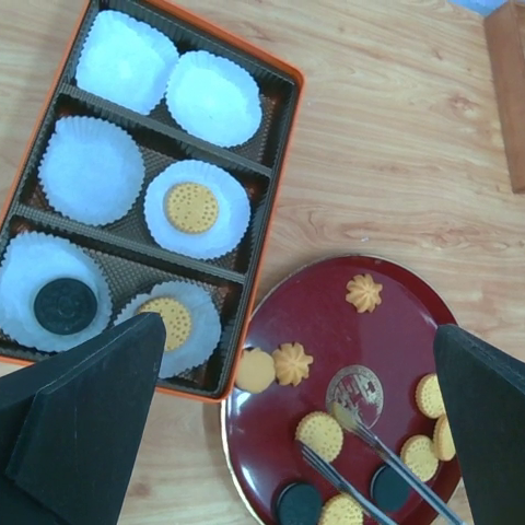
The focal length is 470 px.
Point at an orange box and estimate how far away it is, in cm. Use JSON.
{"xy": [266, 219], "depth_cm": 42.6}
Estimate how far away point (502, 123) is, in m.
0.662
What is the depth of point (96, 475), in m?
0.103
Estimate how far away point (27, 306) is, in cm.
36.4
